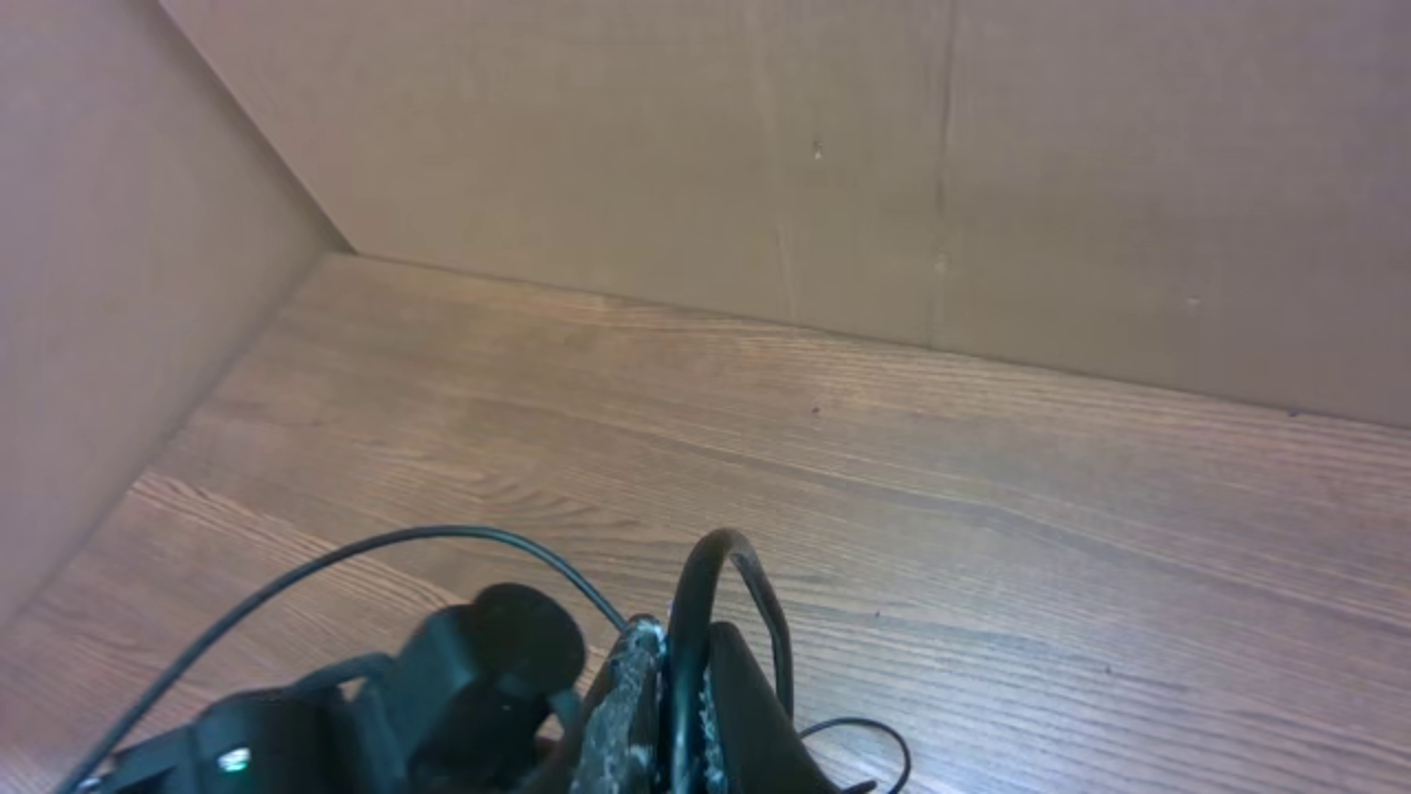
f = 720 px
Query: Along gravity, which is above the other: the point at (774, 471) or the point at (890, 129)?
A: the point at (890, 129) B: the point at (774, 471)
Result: A
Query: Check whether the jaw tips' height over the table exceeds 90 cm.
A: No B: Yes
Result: A
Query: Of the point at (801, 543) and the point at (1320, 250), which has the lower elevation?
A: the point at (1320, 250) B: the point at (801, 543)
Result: B
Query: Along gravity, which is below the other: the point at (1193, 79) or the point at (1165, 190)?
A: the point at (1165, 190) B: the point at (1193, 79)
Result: A
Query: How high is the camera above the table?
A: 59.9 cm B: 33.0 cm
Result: A
